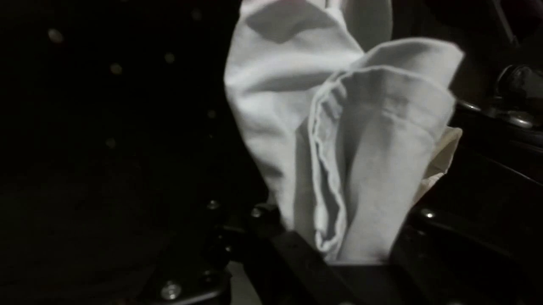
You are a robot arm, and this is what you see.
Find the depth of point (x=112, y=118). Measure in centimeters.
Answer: around 19.3 centimeters
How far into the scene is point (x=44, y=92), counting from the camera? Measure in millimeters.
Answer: around 172 millimeters
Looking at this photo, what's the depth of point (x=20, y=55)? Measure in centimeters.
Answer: around 16.0 centimeters
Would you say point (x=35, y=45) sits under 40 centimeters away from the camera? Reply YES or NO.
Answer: YES
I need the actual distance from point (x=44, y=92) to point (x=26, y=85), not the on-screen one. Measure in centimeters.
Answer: around 0.8 centimeters
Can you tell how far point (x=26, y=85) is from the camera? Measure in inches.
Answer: around 6.6 inches
